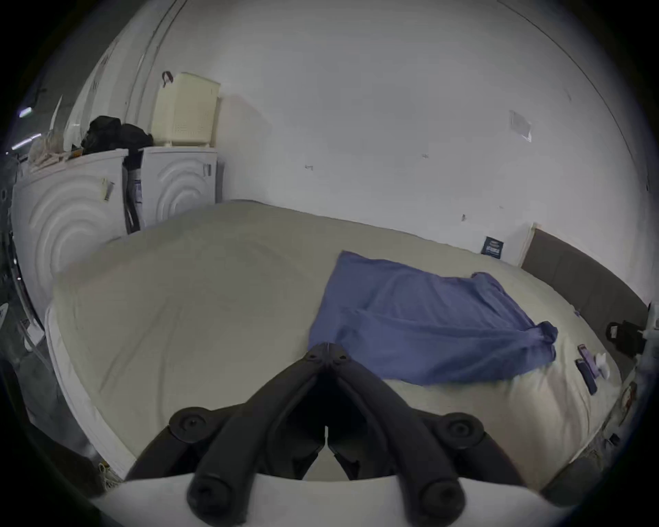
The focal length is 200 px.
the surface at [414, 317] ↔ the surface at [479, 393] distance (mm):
189
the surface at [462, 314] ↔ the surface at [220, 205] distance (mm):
1141
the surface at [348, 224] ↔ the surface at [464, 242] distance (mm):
766
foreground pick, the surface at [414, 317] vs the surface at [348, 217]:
surface at [414, 317]
